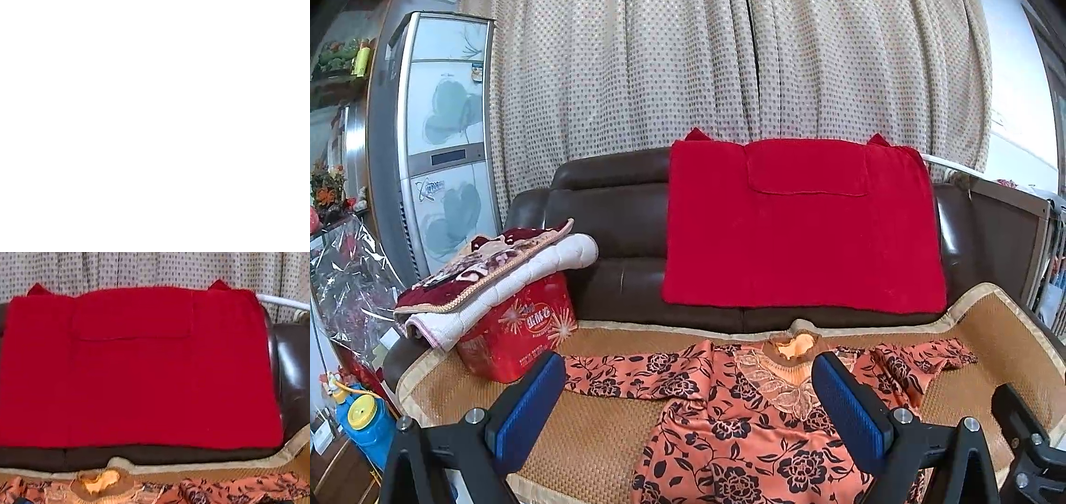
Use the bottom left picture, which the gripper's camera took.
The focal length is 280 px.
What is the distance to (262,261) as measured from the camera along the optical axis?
119.3cm

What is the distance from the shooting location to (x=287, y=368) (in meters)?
1.00

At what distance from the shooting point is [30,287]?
1.06 meters

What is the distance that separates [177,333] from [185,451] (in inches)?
14.79

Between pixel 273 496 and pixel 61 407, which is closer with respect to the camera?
pixel 273 496

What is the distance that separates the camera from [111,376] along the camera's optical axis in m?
0.86

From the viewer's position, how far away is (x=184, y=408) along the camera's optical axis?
85.5 centimetres

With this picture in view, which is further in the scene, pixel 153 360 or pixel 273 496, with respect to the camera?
pixel 153 360

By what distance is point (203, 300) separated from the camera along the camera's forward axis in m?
0.97

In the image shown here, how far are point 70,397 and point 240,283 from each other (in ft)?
3.04

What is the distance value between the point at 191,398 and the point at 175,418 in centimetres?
8.0

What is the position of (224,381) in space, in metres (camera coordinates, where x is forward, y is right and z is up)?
(0.890, 0.224, -0.009)

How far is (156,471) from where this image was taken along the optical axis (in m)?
0.78

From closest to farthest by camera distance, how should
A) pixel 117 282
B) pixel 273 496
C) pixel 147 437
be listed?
pixel 273 496 → pixel 147 437 → pixel 117 282

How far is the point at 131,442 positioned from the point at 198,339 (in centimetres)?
39.8

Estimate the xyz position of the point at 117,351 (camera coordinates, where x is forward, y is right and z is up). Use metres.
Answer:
(0.884, -0.118, 0.085)

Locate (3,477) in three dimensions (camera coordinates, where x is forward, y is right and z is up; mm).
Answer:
(697, -442, -276)

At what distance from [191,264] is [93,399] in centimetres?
76.8

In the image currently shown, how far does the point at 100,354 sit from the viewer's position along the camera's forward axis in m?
0.88

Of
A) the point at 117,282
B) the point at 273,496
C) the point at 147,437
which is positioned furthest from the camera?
the point at 117,282

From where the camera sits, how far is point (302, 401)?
0.95 m

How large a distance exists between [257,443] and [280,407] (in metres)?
0.20

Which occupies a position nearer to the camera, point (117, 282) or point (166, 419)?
point (166, 419)
